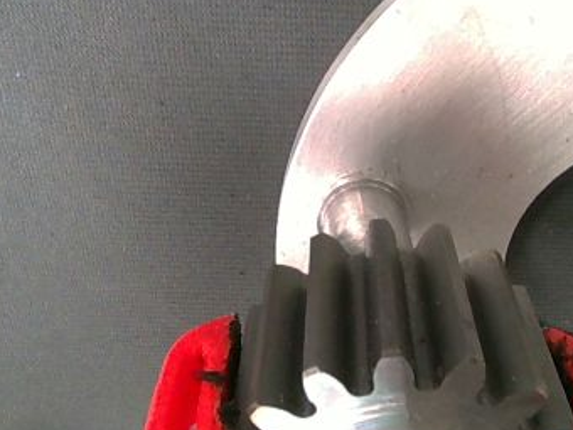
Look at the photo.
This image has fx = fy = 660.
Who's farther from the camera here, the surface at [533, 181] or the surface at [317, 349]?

The surface at [533, 181]

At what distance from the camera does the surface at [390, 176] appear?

11.7 centimetres

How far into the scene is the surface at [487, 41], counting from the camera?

10.5 centimetres

